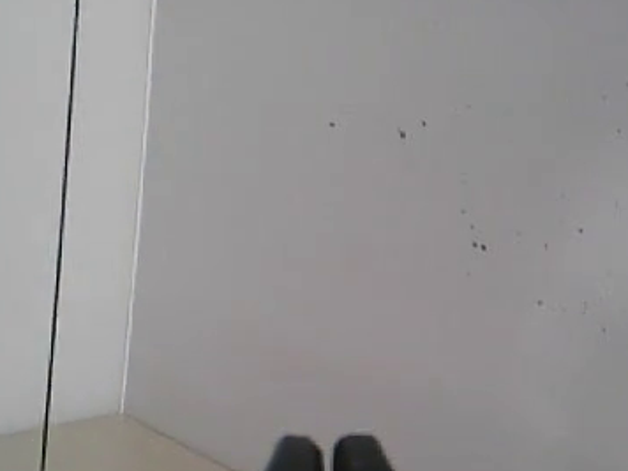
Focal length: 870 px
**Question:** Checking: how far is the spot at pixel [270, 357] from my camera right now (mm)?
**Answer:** 947 millimeters

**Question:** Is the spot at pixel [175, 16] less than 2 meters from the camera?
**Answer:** yes

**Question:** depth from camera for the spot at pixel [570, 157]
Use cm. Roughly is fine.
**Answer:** 70 centimeters

